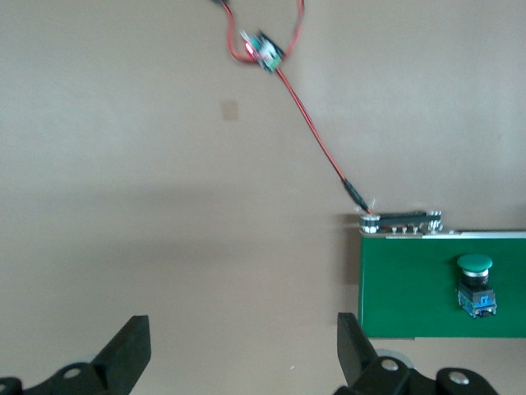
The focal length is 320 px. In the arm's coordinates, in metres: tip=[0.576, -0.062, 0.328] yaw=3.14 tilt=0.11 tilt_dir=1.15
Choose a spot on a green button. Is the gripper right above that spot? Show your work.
Green button: pixel (472, 262)
Going straight down, the gripper lands at: (268, 200)
Offset right in the image ≈ 0.274 m
Offset up in the image ≈ -0.074 m
Image right, in the arm's axes = (cos(yaw), sin(yaw)) = (cos(3.14), sin(3.14)) = (-1.000, 0.002)
Image up, in the arm's axes = (-sin(yaw), cos(yaw)) = (-0.002, -1.000)
Move = offset right × image right + offset up × image up = 0.274 × (-1.000, 0.002) + (-0.074) × (-0.002, -1.000) = (-0.274, 0.075) m
New position = tip + move = (0.576, -0.062) + (-0.274, 0.075) = (0.302, 0.013) m
Distance to move = √((-0.274)² + 0.075²) = 0.284 m
Lined up (within 0.02 m)? 0.284 ≥ 0.02, so no
